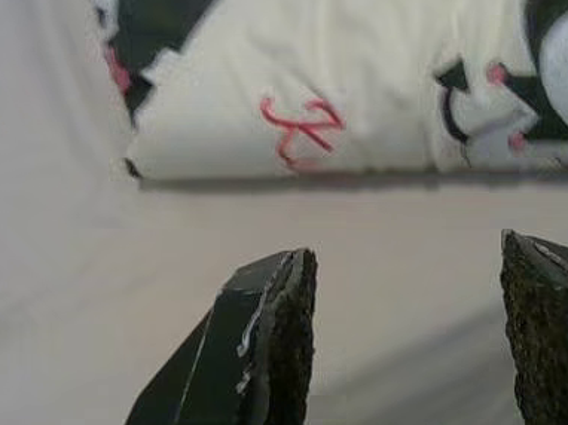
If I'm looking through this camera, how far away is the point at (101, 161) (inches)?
It's roughly 18.0in from the lens.

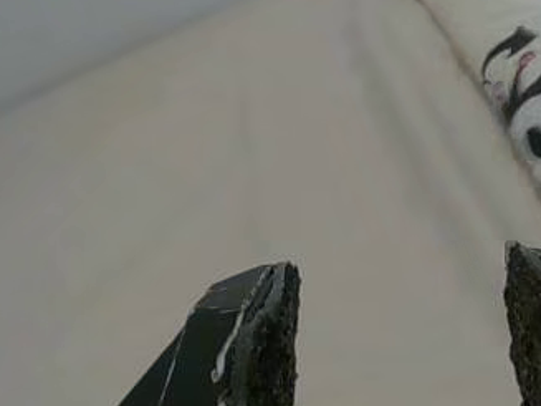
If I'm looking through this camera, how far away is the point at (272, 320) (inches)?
It's roughly 3.4in from the lens.

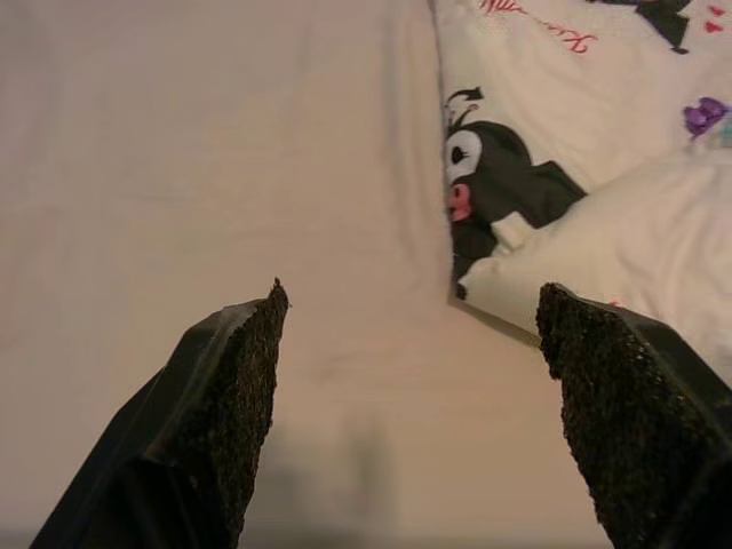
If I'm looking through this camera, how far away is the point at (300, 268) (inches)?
It's roughly 16.5in from the lens.

